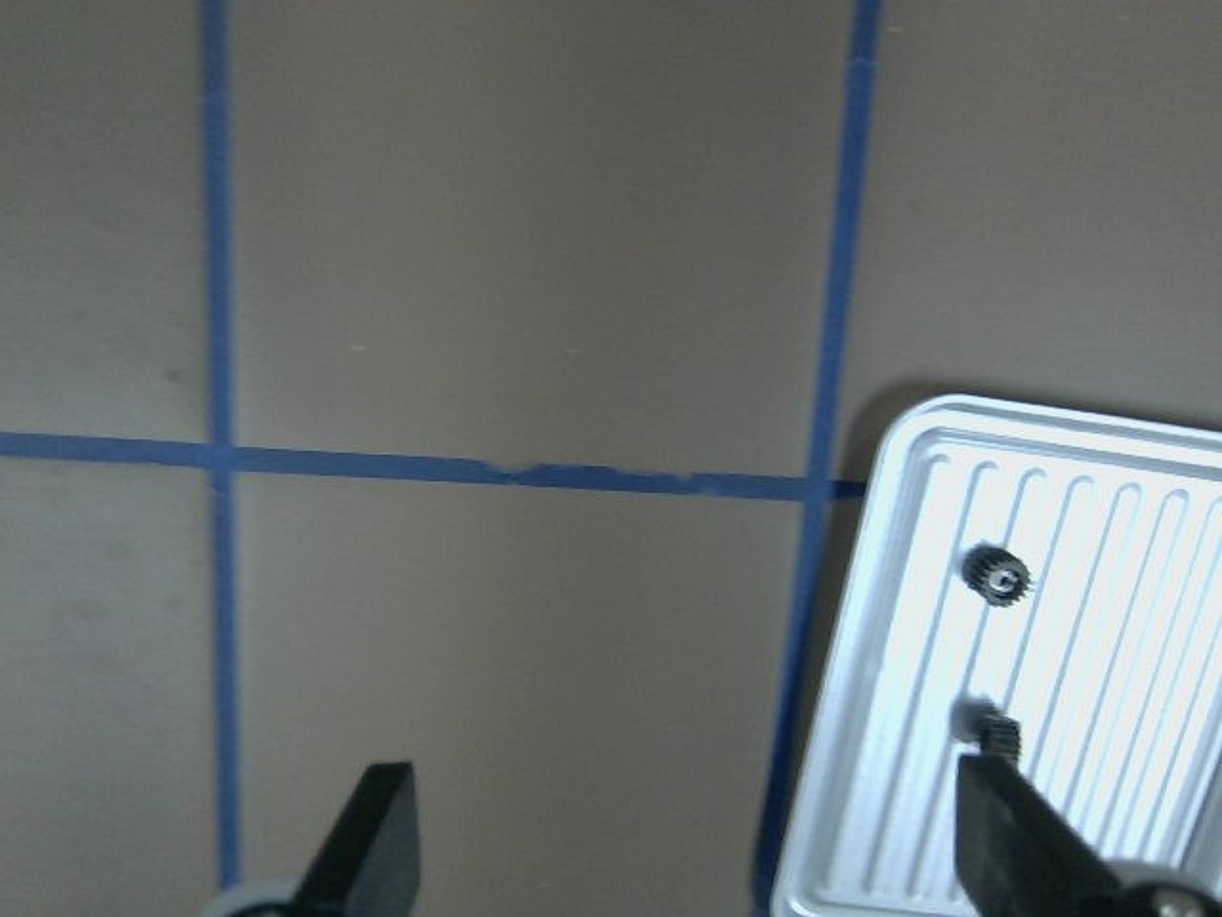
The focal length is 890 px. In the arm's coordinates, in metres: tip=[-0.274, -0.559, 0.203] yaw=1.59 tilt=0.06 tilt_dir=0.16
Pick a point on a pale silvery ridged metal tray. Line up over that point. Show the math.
Pale silvery ridged metal tray: at (1100, 660)
Going straight down, the gripper lands at: (641, 516)
Offset right in the picture ≈ 0.195 m
Offset up in the picture ≈ -0.067 m
Picture right, in the arm's axes = (cos(yaw), sin(yaw)) = (cos(1.59), sin(1.59)) = (-0.019, 1.000)
Picture up, in the arm's axes = (-sin(yaw), cos(yaw)) = (-1.000, -0.019)
Move = offset right × picture right + offset up × picture up = 0.195 × (-0.019, 1.000) + (-0.067) × (-1.000, -0.019) = (0.063, 0.196) m
Target = tip + move = (-0.274, -0.559) + (0.063, 0.196) = (-0.211, -0.363) m
Length of the move = √(0.063² + 0.196²) = 0.206 m
Lined up before moving (within 0.02 m)? 0.206 ≥ 0.02, so no
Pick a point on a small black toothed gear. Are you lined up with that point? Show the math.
Small black toothed gear: at (995, 574)
Going straight down, the gripper lands at: (641, 516)
Offset right in the picture ≈ 0.141 m
Offset up in the picture ≈ -0.023 m
Picture right, in the arm's axes = (cos(yaw), sin(yaw)) = (cos(1.59), sin(1.59)) = (-0.019, 1.000)
Picture up, in the arm's axes = (-sin(yaw), cos(yaw)) = (-1.000, -0.019)
Move = offset right × picture right + offset up × picture up = 0.141 × (-0.019, 1.000) + (-0.023) × (-1.000, -0.019) = (0.020, 0.141) m
Target = tip + move = (-0.274, -0.559) + (0.020, 0.141) = (-0.254, -0.418) m
Length of the move = √(0.020² + 0.141²) = 0.142 m
Lined up (within 0.02 m)? 0.142 ≥ 0.02, so no
